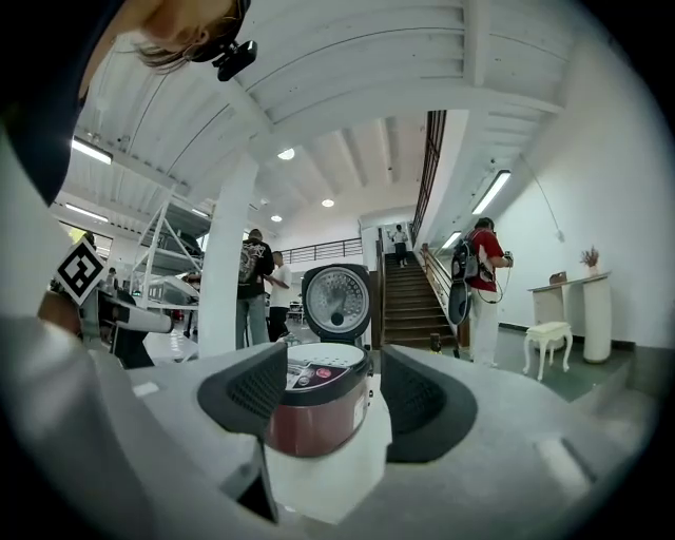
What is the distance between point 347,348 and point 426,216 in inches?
151.35

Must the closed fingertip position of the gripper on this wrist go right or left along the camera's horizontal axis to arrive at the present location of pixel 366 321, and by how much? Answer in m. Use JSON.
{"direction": "right", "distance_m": 0.111}

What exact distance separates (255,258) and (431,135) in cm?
341.6

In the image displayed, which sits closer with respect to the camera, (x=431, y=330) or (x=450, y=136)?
(x=450, y=136)

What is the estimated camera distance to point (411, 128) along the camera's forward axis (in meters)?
3.524

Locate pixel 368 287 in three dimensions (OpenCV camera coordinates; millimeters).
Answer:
(111, 72, 512)

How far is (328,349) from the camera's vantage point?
484mm

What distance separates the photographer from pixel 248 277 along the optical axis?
1.457m

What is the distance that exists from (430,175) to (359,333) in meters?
3.579

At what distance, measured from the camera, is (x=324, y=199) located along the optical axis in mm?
6659

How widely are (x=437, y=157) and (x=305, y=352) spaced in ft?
10.964

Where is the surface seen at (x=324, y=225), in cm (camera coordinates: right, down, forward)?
(-45.5, -178.5, 689.4)

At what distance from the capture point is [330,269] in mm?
565

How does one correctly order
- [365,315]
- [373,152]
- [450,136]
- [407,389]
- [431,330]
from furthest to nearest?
[373,152], [431,330], [450,136], [365,315], [407,389]

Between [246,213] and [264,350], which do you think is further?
[246,213]

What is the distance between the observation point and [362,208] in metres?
6.332

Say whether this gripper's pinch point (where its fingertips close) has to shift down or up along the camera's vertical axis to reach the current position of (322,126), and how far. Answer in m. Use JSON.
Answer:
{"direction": "up", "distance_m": 1.349}

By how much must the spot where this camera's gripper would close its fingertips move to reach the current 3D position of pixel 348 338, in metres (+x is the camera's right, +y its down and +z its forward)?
(0.055, 0.194, 0.407)

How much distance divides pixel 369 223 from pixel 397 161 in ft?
8.280

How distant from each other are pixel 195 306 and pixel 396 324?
9.756 ft

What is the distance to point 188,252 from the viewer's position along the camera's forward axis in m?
1.113

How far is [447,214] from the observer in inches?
107.52

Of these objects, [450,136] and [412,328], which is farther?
[412,328]

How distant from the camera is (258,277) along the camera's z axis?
59.85 inches

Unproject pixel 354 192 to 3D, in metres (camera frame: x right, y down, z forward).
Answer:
(0.863, -3.114, 6.402)

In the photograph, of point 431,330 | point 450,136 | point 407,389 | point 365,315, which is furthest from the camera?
point 431,330

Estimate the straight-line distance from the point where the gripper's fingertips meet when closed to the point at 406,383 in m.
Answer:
0.061
